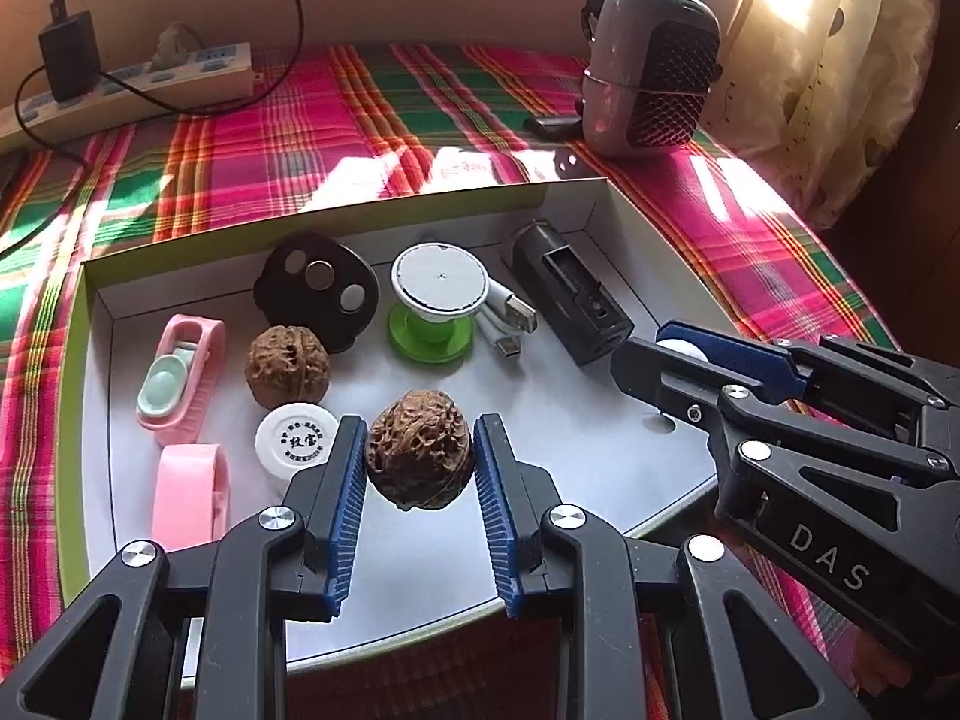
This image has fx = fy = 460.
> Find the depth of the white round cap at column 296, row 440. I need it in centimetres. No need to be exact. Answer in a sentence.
The distance between the lens and the white round cap at column 296, row 440 is 13 centimetres.
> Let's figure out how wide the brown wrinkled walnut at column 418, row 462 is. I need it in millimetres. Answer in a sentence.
The brown wrinkled walnut at column 418, row 462 has a width of 25 millimetres.
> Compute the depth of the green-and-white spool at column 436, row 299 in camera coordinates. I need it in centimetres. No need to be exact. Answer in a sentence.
In this image, the depth of the green-and-white spool at column 436, row 299 is roughly 15 centimetres.
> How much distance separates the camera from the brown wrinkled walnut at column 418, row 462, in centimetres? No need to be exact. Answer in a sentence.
The brown wrinkled walnut at column 418, row 462 lies at roughly 10 centimetres from the camera.
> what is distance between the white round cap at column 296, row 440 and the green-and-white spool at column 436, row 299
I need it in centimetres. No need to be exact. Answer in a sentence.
A string stretched from the white round cap at column 296, row 440 to the green-and-white spool at column 436, row 299 would measure 6 centimetres.
